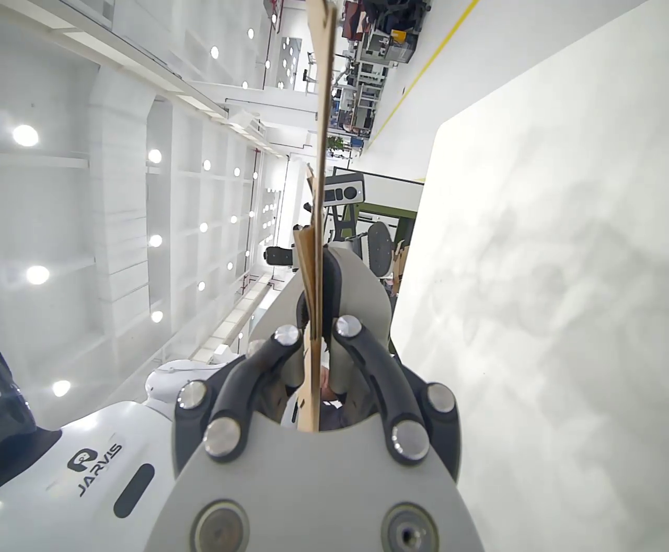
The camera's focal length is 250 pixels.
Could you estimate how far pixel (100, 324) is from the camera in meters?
Estimated at 3.67 metres.

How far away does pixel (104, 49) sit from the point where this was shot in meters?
2.45 metres or so.

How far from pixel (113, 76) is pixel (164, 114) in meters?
Somewhere around 0.99 metres.

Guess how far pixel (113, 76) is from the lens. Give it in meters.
Depth: 2.91 metres.

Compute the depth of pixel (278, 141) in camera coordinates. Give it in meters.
Estimated at 5.95 metres.

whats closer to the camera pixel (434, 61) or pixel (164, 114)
Pixel (434, 61) sits closer.

